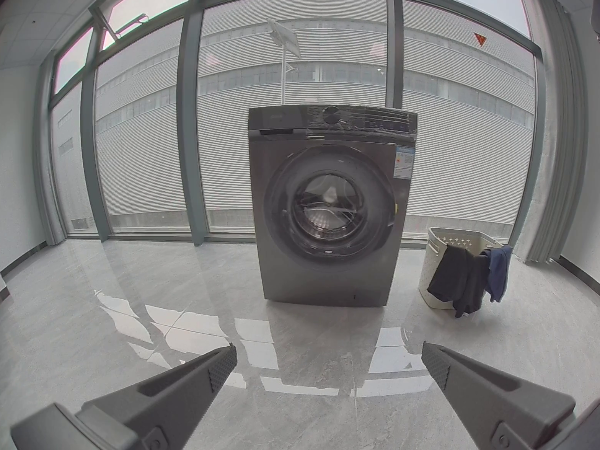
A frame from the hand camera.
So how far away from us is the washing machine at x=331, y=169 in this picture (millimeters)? 663
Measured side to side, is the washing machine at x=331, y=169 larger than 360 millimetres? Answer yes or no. Yes.
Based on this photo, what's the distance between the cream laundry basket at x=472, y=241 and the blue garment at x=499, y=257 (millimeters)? 281
